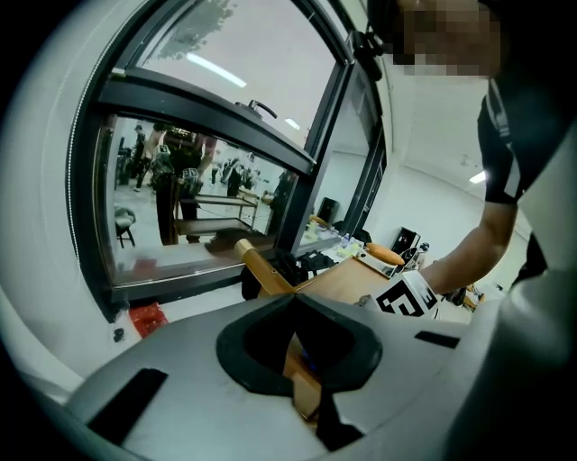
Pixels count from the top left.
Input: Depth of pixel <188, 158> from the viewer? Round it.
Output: 0.40 metres
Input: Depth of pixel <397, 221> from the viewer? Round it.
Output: 2.85 metres
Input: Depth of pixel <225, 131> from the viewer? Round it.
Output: 0.33 metres
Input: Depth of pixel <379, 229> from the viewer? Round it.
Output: 2.98 metres
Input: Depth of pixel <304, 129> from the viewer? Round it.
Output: 0.62 metres
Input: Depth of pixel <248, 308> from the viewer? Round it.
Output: 0.07 metres
